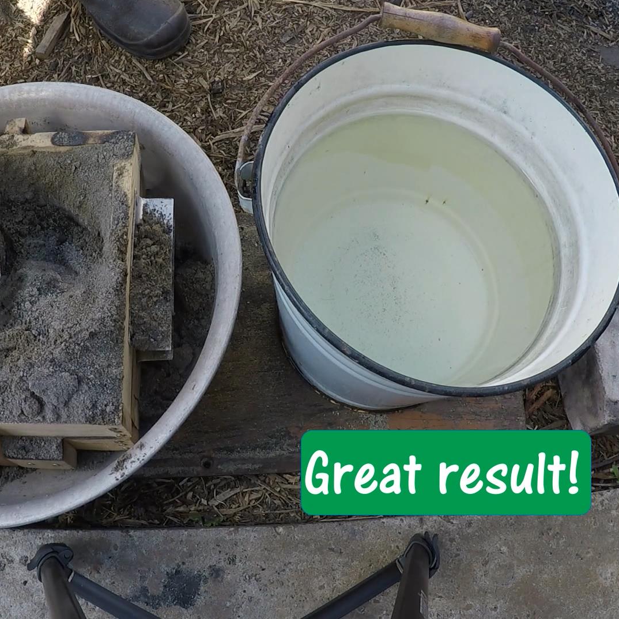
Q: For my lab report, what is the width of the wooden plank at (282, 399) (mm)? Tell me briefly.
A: 234 millimeters wide.
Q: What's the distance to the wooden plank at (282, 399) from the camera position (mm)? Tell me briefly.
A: Somewhere near 699 millimeters.
